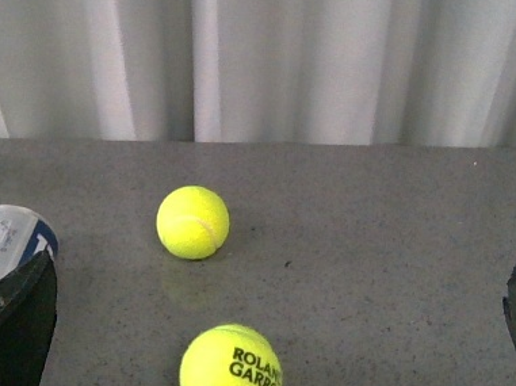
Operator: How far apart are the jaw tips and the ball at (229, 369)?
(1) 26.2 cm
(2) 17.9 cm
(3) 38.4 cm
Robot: (1) 26.2 cm
